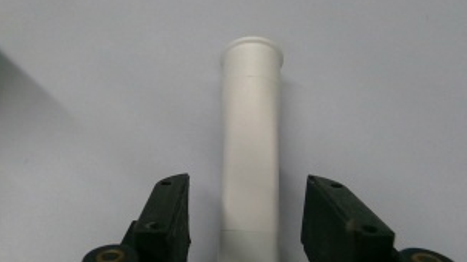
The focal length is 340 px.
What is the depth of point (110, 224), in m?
0.131
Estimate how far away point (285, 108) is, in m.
0.149
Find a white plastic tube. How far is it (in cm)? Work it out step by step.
Location: (251, 54)
Opposite edges: (223, 153), (277, 154)
Size in the image = sqrt((277 - 223)^2 + (154 - 153)^2) = 54 px
True size: about 1.9 cm
Depth = focal length * true size / size in the image = 340 * 1.9 / 54 = 12.0 cm
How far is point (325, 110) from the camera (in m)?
0.148
